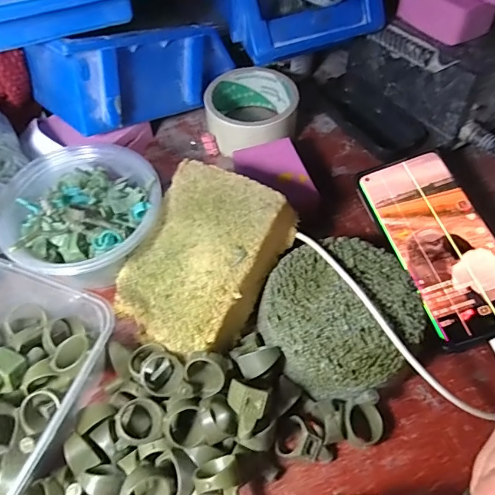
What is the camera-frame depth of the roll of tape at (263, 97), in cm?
40.9
